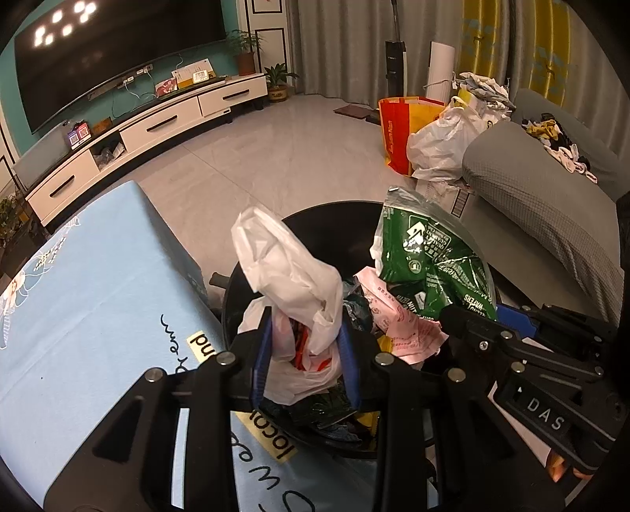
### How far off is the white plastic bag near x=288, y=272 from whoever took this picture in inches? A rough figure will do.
4

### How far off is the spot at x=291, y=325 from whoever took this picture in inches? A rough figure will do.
4

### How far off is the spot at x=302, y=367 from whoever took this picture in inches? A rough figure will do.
4

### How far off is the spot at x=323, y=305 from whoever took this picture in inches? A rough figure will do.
4

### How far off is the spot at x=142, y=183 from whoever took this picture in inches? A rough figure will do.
47

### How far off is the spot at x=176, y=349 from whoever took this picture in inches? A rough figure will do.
6

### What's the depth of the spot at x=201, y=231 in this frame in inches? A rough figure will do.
34

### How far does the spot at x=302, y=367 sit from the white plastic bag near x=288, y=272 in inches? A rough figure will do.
2

